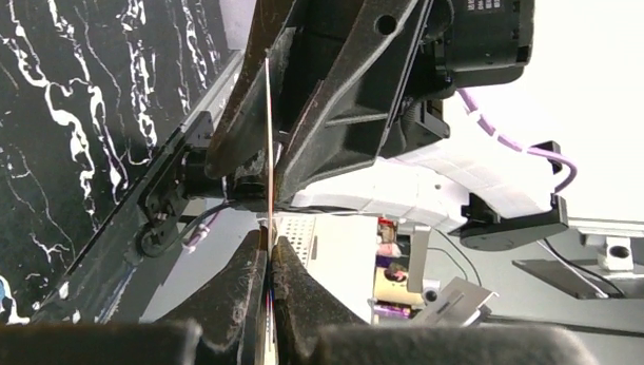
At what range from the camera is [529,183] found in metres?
0.449

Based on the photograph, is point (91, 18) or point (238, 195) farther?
point (238, 195)

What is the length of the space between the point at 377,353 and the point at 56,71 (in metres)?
0.371

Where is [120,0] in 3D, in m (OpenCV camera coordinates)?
(-0.188, -0.170, 0.406)

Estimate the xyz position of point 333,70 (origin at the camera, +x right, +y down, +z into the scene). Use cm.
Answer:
(0.4, -4.2, 17.0)

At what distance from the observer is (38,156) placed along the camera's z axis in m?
0.311

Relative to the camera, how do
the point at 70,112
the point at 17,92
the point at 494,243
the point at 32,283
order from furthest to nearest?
the point at 494,243, the point at 70,112, the point at 32,283, the point at 17,92

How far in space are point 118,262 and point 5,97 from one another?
194 mm

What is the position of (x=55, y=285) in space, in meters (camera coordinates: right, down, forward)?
(-0.208, 0.081, 0.336)

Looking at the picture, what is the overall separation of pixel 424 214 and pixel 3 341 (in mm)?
505

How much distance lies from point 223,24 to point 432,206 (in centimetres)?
43.9

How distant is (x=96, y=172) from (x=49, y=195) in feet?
0.196

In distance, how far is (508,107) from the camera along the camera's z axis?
707 mm

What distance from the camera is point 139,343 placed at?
0.031 meters

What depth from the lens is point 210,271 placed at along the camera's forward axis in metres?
0.650

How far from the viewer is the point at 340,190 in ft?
1.635

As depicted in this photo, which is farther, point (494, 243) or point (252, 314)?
point (494, 243)

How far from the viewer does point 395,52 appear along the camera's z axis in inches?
7.88

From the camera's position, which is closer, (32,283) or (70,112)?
(32,283)

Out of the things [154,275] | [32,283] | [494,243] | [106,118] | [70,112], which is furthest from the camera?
[494,243]

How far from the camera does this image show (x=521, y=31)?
259mm

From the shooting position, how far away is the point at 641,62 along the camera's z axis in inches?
26.06

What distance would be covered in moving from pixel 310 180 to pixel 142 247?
342 millimetres
